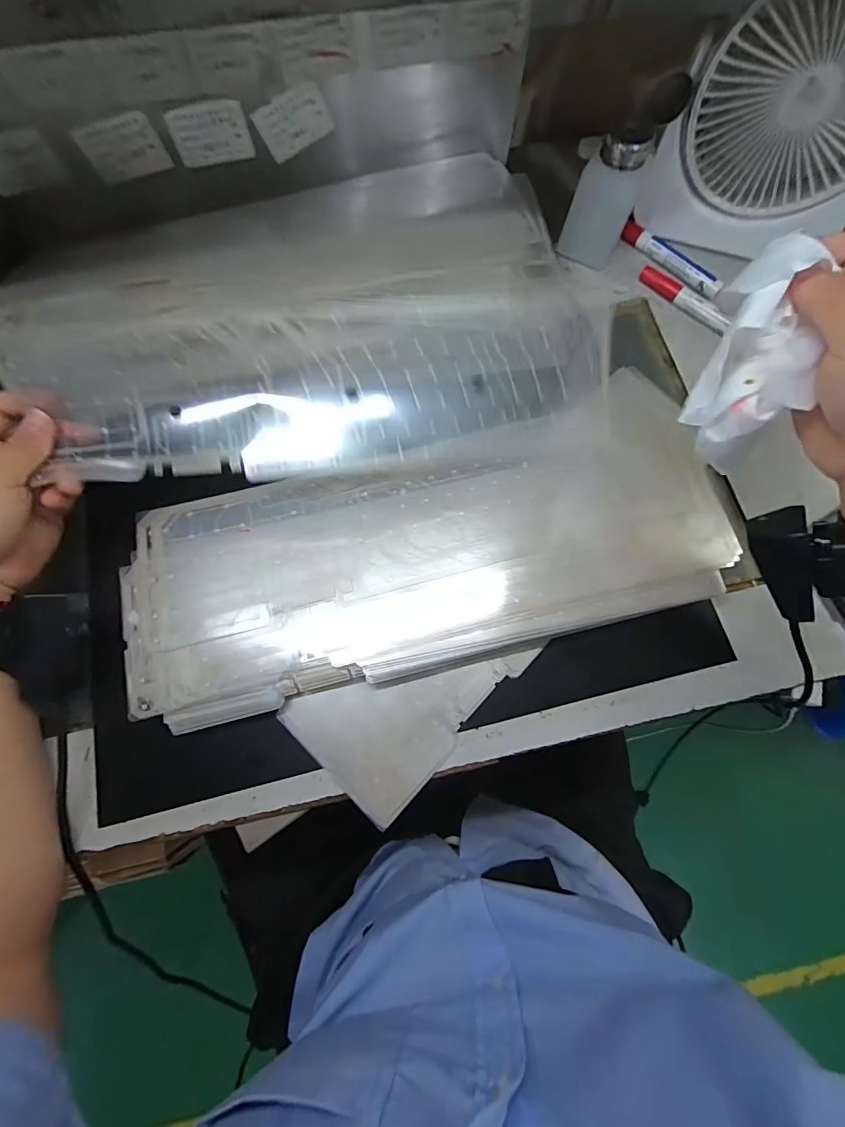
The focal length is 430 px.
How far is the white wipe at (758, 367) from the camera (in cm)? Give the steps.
Opposite edges: (809, 235), (724, 473)
Real size ≈ 14.2 cm
Size in the image = √((809 - 724)² + (473 - 235)²) = 253 px
Distance = focal length × real size / size in the image = 430 × 14.2 / 253 = 24.1 cm
